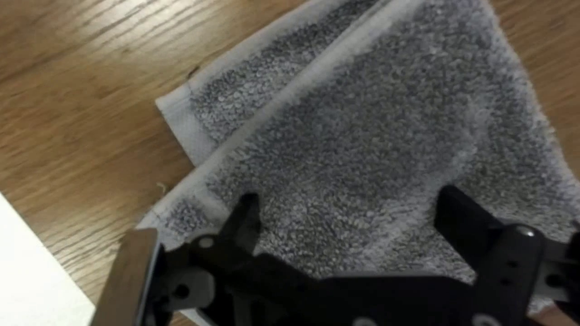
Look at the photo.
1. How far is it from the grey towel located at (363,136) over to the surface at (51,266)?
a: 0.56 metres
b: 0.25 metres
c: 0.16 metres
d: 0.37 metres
c
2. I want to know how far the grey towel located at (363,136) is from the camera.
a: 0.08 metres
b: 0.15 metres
b
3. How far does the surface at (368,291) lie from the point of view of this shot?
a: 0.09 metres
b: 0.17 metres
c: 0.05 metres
a
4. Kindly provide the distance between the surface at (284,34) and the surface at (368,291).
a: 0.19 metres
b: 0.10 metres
b
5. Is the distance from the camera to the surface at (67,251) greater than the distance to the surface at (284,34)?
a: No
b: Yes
b
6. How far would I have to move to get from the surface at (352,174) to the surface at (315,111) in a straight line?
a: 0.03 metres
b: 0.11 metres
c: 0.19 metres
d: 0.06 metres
a
